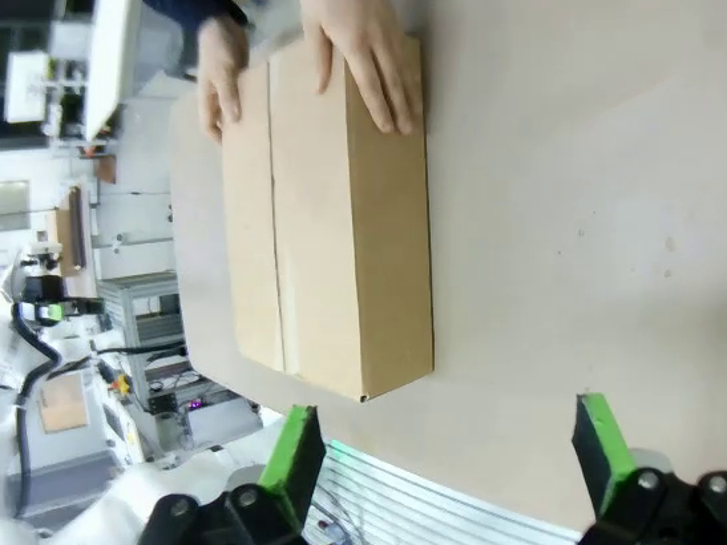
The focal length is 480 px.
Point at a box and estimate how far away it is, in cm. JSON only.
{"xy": [326, 192], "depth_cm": 43.1}
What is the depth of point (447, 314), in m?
0.49
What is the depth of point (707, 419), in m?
0.33
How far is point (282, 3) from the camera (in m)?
2.09
